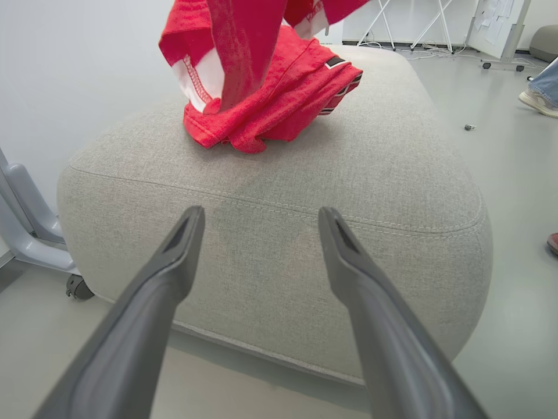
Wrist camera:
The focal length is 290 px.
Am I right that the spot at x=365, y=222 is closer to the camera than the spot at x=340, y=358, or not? Yes.
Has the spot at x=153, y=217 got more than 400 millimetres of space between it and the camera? No.
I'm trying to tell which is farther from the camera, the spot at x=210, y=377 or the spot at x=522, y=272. spot at x=522, y=272
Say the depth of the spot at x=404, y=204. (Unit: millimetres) 279
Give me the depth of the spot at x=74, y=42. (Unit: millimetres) 599
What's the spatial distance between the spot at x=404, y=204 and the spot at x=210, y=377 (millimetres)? 391
